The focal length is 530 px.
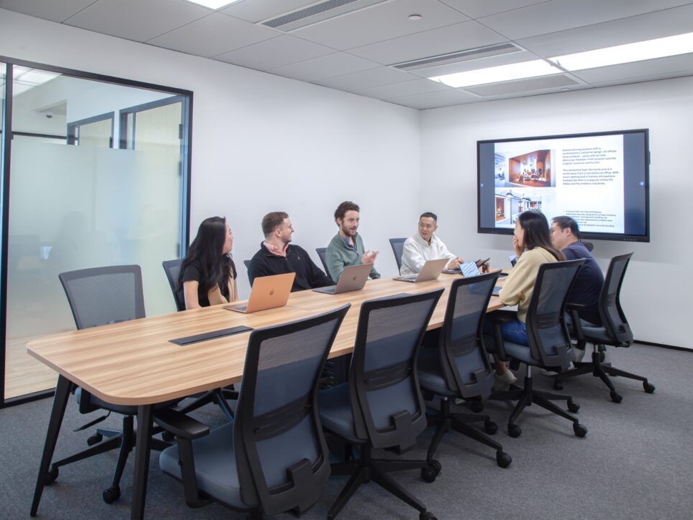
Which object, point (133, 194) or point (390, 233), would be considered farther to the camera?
point (390, 233)

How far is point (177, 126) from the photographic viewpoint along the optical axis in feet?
14.7

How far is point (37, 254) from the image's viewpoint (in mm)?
3686

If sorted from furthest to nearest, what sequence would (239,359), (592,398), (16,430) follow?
(592,398), (16,430), (239,359)

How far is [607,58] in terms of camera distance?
14.9 ft

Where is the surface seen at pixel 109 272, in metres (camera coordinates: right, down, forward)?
(-1.28, 0.07, 2.83)

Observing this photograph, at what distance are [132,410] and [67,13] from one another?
2734mm

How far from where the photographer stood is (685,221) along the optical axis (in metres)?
5.16

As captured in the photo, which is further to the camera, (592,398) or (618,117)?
(618,117)

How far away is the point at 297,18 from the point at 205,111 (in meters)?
1.39

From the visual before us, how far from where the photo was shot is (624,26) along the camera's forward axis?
375cm

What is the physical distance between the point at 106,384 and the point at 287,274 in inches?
54.1

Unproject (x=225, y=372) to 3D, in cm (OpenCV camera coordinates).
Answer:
(-43, 40, 189)

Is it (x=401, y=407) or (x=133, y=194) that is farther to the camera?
(x=133, y=194)

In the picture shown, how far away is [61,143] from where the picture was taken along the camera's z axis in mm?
3745

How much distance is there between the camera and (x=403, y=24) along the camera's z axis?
371 centimetres

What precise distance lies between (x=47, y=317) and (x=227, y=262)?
150 cm

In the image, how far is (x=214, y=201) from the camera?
4695mm

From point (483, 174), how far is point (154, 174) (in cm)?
375

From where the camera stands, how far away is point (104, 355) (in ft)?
6.85

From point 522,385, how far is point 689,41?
9.74 feet

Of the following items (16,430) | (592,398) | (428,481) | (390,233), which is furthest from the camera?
(390,233)

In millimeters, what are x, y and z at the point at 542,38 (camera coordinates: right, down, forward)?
(1494, -1685, 4021)
